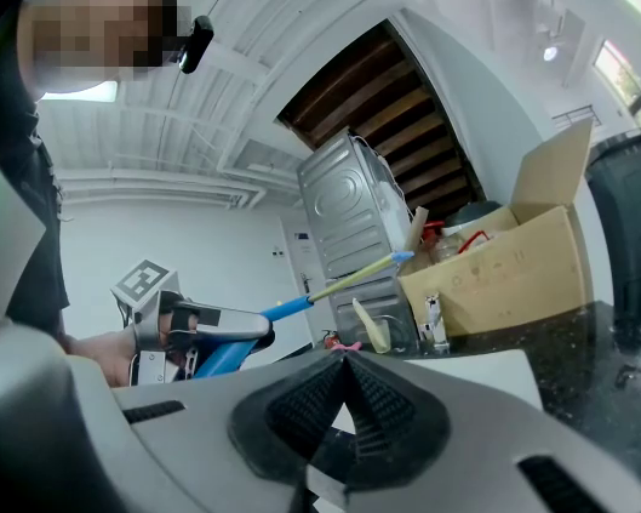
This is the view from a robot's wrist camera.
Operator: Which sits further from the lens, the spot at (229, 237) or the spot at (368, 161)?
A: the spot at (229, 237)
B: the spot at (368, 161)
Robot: A
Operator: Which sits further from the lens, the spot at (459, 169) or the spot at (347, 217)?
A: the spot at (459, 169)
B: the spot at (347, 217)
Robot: A
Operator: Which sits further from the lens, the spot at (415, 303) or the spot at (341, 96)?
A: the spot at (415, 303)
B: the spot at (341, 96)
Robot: B
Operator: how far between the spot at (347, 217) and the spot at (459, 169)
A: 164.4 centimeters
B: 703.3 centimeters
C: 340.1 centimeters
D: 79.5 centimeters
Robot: A
